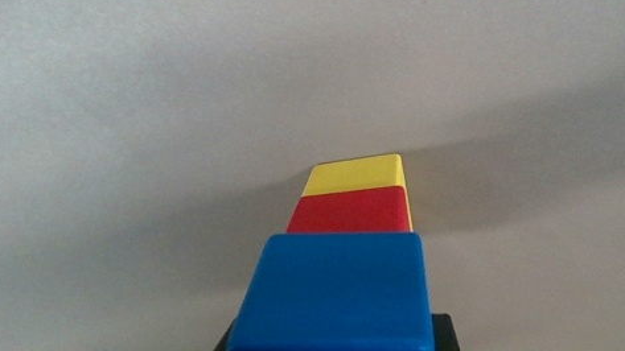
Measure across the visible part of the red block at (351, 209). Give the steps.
Real size ≈ 5.0 cm
Opposite edges: (294, 210), (407, 209)
Apparent size = √((407 - 294)² + (210 - 209)²) = 113 px
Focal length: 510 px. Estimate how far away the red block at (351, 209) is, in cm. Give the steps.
Distance from the camera = focal length · real size / apparent size = 510 · 5.0 / 113 = 22.6 cm
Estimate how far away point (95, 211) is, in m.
0.302
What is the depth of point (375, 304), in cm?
13.1
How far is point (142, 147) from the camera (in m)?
0.286
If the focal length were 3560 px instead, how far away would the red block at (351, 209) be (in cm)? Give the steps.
Distance from the camera = focal length · real size / apparent size = 3560 · 5.0 / 113 = 157.5 cm
